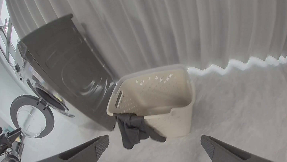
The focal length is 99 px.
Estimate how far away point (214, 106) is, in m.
0.606
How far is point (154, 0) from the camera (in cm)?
52.2
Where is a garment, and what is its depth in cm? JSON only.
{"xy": [133, 128], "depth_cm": 39.7}
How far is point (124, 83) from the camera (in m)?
0.561
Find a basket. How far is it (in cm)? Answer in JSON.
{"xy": [159, 100], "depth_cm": 69.0}
